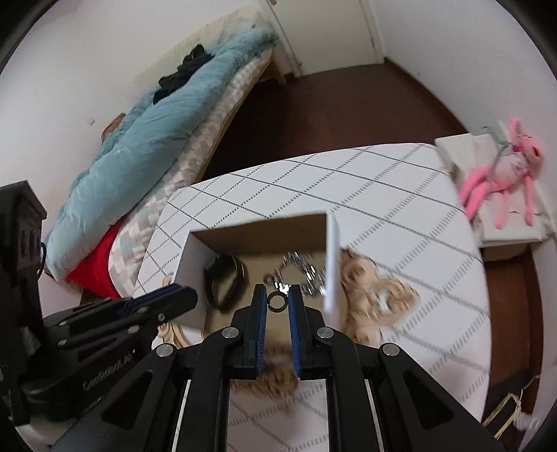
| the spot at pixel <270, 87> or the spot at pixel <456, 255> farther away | spot at pixel <270, 87> |
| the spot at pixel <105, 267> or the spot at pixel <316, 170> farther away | spot at pixel <105, 267> |
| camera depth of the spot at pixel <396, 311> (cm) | 18.6 |
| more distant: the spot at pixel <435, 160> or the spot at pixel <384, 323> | spot at pixel <435, 160> |
